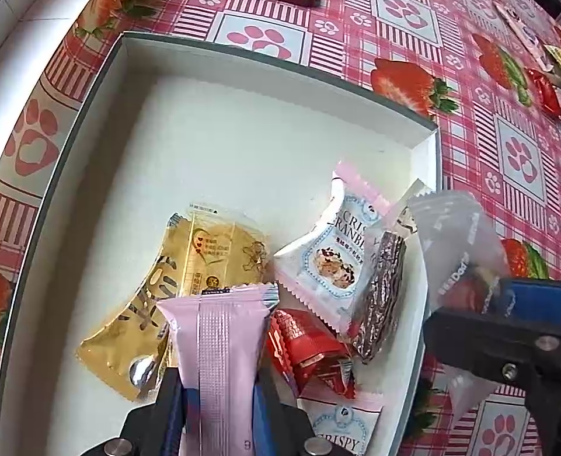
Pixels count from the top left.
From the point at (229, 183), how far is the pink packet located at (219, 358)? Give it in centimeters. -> ~11.7 centimetres
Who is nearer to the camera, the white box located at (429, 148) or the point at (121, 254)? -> the point at (121, 254)
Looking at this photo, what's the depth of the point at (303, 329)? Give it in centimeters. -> ~15.8 centimetres
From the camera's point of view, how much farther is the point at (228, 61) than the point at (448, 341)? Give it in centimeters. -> ~9.8 centimetres
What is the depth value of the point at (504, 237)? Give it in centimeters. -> ~24.2 centimetres
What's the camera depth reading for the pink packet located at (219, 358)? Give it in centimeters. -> ~10.1 centimetres
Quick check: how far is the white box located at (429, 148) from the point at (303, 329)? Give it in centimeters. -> ~14.1 centimetres
